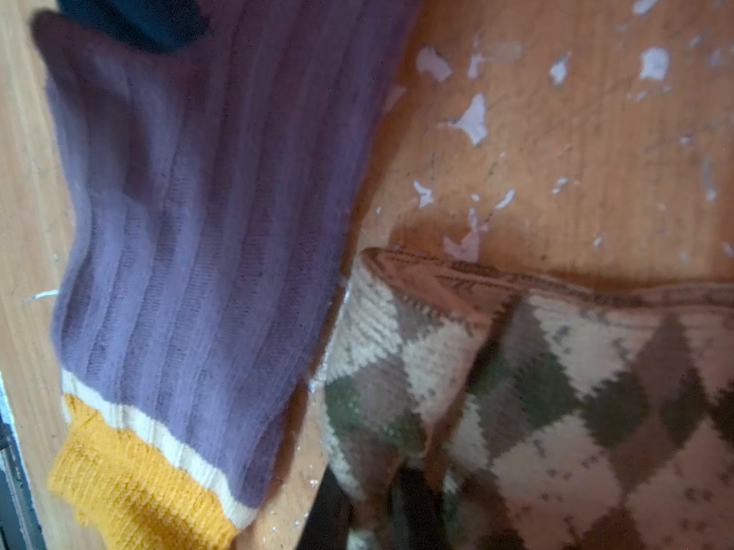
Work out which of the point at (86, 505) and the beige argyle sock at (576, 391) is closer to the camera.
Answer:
The point at (86, 505) and the beige argyle sock at (576, 391) differ in depth, and the closer of them is the beige argyle sock at (576, 391).
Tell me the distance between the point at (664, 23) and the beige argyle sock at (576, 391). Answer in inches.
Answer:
The vector from the point at (664, 23) to the beige argyle sock at (576, 391) has a length of 2.7 inches.
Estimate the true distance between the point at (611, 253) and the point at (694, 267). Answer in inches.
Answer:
The point at (611, 253) and the point at (694, 267) sit about 0.6 inches from each other.
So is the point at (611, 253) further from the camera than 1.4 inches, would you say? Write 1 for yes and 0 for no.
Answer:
1
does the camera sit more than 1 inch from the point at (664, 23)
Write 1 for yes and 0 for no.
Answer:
1
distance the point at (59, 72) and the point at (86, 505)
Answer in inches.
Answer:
The 3D distance between the point at (59, 72) and the point at (86, 505) comes to 5.6 inches.
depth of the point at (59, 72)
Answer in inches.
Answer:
The point at (59, 72) appears at a camera distance of 3.2 inches.
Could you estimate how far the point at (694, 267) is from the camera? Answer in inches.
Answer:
The depth of the point at (694, 267) is 2.8 inches.
